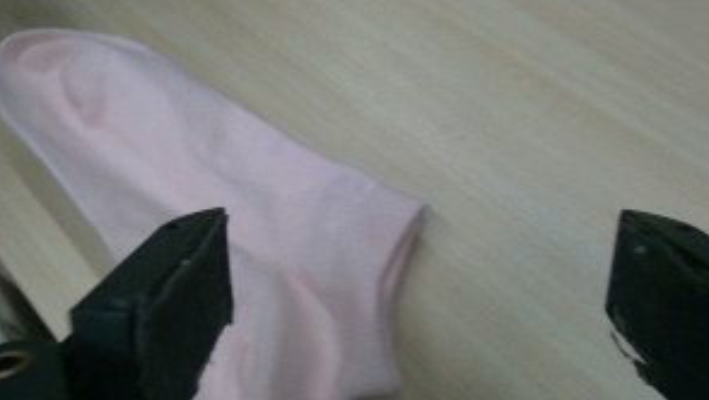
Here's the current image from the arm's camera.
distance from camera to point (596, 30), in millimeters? 201 millimeters
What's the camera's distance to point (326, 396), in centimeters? 15.7 centimeters
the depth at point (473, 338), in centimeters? 16.0 centimeters
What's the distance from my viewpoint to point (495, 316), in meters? 0.162 meters
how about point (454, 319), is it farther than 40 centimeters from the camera no
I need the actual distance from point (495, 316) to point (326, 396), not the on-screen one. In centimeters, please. 5.7 centimeters
